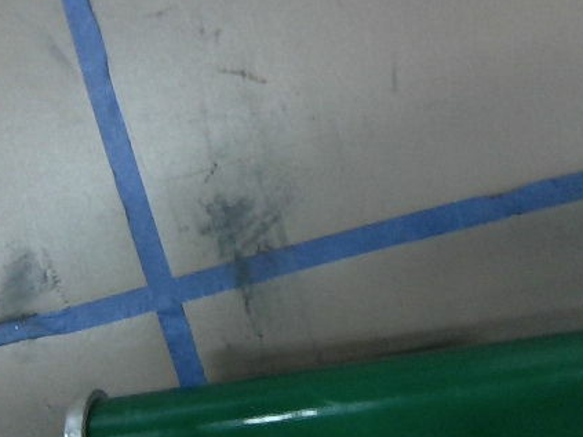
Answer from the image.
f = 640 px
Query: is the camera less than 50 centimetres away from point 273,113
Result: yes
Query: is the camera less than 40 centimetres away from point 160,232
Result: yes
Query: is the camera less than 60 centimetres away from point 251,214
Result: yes
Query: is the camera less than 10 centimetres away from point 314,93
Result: no
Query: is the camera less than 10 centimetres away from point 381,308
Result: no
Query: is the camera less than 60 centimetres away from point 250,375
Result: yes
